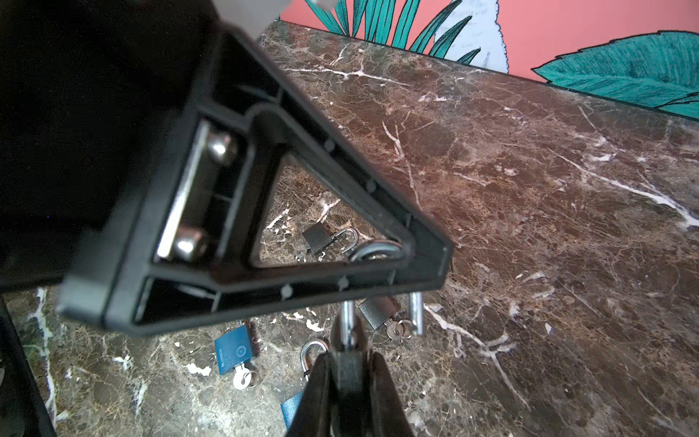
What's the depth to pixel [634, 144]? 30.4 cm.
How far off is the dark padlock seen at [347, 372] from whoever took this picture? 7.8 cm.
Which one is more distant from the lens: pixel [108, 410] or pixel [177, 252]? Pixel [108, 410].
How far away from the viewer does pixel [604, 18] sit? 32.1 cm.
What's the front-to-back distance from pixel [486, 386] to pixel [421, 104], relative to the camera? 17.1 cm.
